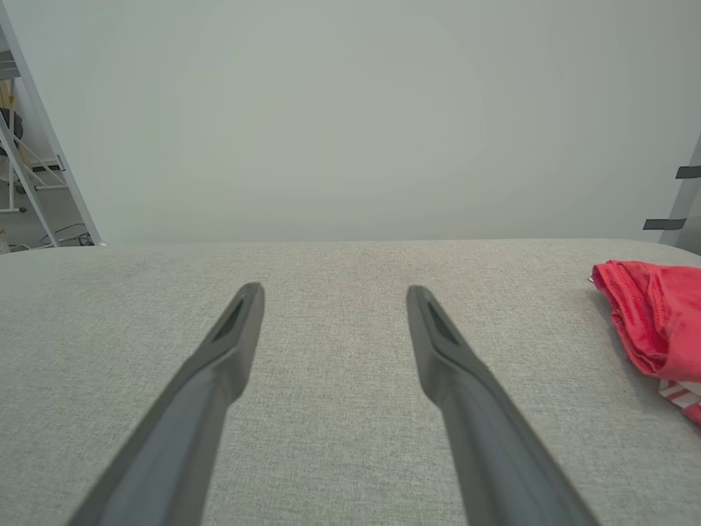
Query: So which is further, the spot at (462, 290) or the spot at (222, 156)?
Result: spot at (222, 156)
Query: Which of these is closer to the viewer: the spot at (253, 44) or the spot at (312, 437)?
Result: spot at (312, 437)
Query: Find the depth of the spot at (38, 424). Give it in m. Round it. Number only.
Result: 0.24
